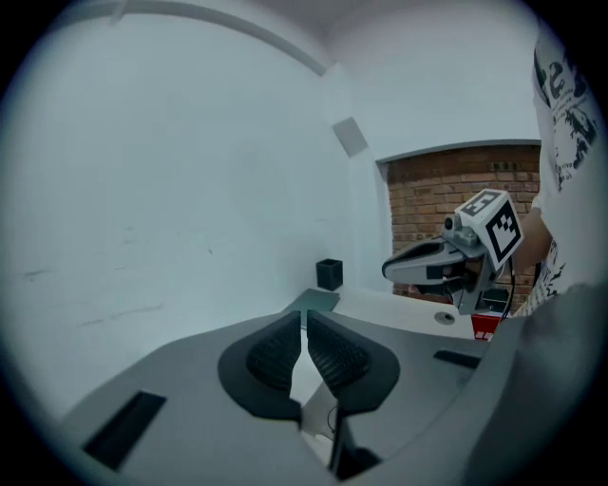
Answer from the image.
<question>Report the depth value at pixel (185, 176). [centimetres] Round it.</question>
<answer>31 cm</answer>
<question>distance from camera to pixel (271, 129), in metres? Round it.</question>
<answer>0.49 m</answer>
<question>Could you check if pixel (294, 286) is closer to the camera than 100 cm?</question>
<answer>yes</answer>
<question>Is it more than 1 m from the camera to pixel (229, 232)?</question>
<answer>no</answer>
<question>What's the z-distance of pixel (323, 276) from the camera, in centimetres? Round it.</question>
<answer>66 cm</answer>
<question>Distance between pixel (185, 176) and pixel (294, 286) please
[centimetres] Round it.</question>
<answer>55 cm</answer>
